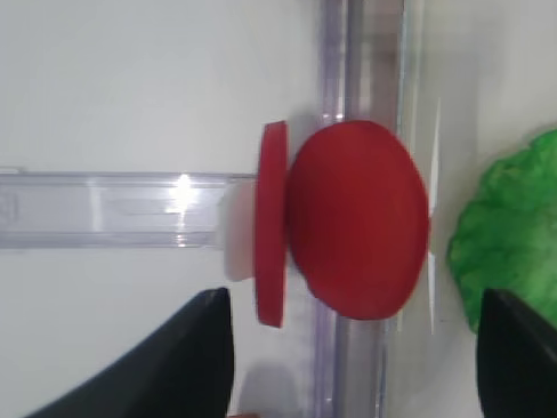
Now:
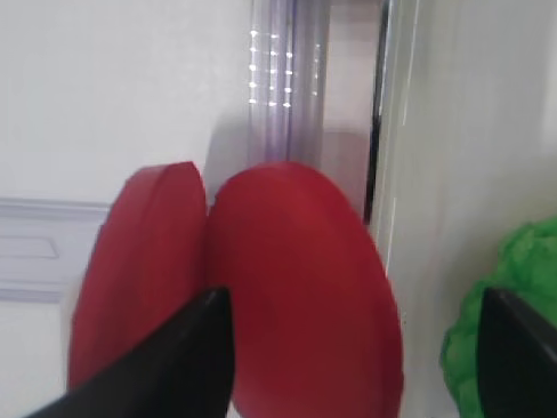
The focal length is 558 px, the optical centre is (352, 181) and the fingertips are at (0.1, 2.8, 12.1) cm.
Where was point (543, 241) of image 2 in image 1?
[507, 172]
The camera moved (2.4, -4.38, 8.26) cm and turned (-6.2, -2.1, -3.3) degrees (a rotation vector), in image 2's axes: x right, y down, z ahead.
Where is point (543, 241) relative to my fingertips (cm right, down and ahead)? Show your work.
In image 1: (507, 172)
Lens distortion: small
Corrected for the turn = (507, 172) rotated by (6.2, 2.1, 3.3) degrees = (532, 121)
Disparity in y = 121 − 241 = -120 px
Pixels from centre = 121 − 181 = -60 px
Depth = (focal length × move down − pixels from centre × move ahead) ÷ disparity = (558 × (-4.38) − (-60) × 8.26) ÷ (-120) = (-2444.04 − (-495.6)) ÷ (-120) = -1948.44 ÷ (-120) = 16.2 cm
Right of the camera = (x − centre x) × depth ÷ focal length = (543 − 352) × 16.2 ÷ 558 = 5.5 cm
Down from the camera = (y − centre y) × depth ÷ focal length = (241 − 181) × 16.2 ÷ 558 = 1.7 cm
From the fingertips = (right, down, depth) − fingertips = (5.5, 1.7, 16.2) − (0.1, 2.8, 12.1) = (5.4, -1.1, 4.1) cm
Between the fingers? no
